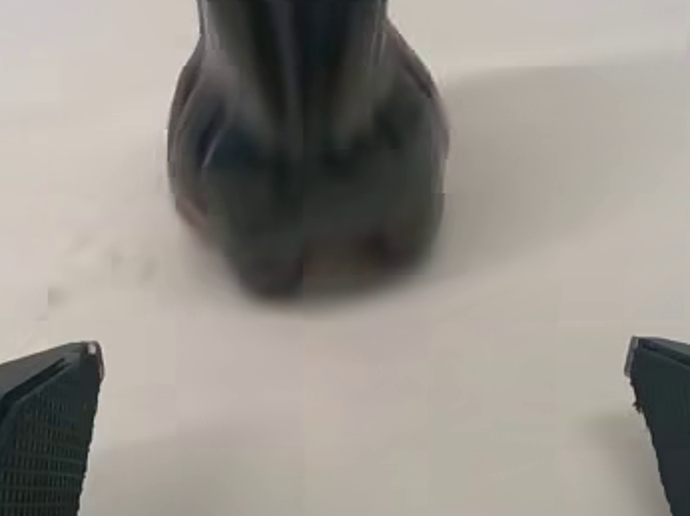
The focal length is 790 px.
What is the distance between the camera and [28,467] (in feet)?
0.246

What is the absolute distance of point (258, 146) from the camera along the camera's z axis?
0.123m

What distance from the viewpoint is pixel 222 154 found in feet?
0.407

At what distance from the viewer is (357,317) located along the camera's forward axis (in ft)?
0.500

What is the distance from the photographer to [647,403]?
101 mm
